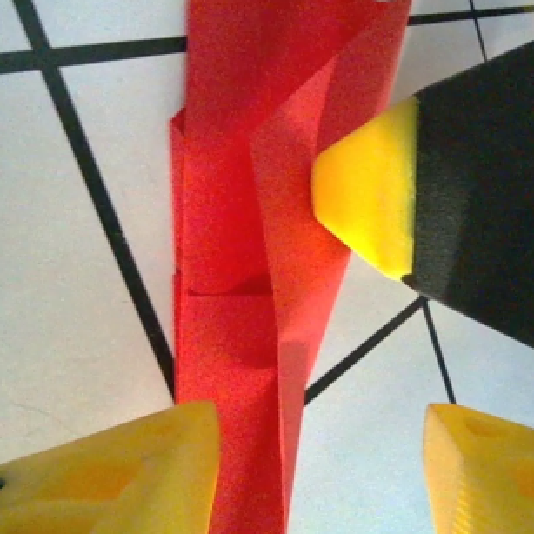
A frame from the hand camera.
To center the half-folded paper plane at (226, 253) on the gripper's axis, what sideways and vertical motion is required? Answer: 0.023 metres to the left and 0.013 metres up in the end effector's frame.
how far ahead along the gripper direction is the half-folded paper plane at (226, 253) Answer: 0.045 metres in the pointing direction.
